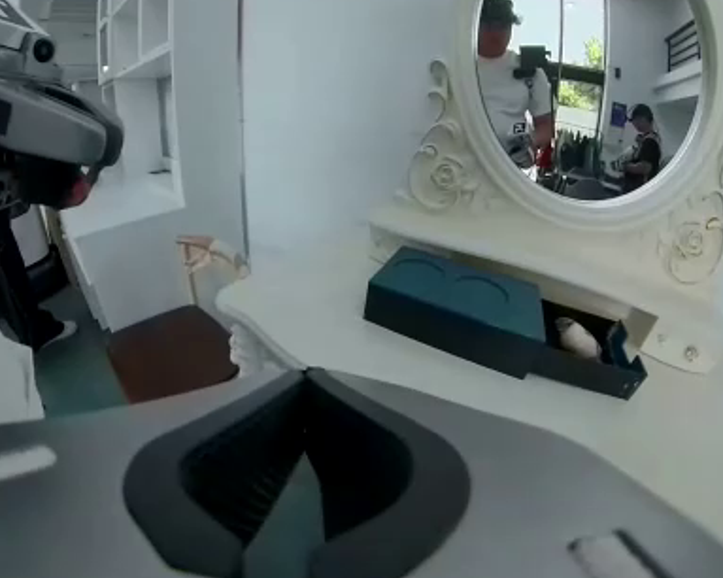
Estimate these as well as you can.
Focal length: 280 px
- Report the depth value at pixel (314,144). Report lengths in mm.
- 749 mm
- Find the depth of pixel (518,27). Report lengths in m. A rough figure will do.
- 0.39 m
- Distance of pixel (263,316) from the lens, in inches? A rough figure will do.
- 17 in
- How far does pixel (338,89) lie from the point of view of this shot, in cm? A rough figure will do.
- 63 cm
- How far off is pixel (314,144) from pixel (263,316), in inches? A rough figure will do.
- 22 in
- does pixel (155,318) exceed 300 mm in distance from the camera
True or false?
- true
